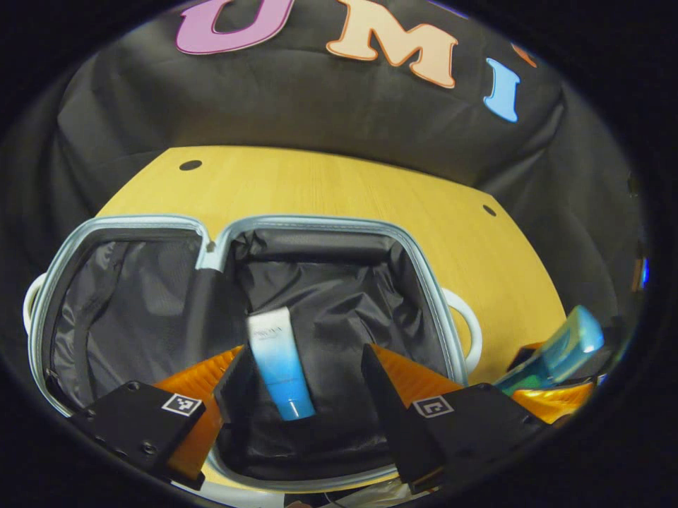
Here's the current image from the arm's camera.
Query: Camera distance of pixel column 239, row 270?
Result: Approximately 239 mm.
Query: What is the distance between the camera and pixel column 313, row 156?
Result: Approximately 531 mm.
Query: Checking: how far is pixel column 351, row 168 from my camera right now?
Result: Approximately 524 mm.
Query: Estimate depth: pixel column 284, row 210.
Result: Approximately 366 mm.
Query: Where along the depth axis is pixel column 270, row 133, counting from the camera?
Result: Approximately 472 mm.
Query: quick q: pixel column 263, row 317 farther from cam than pixel column 297, row 159?
Result: No.
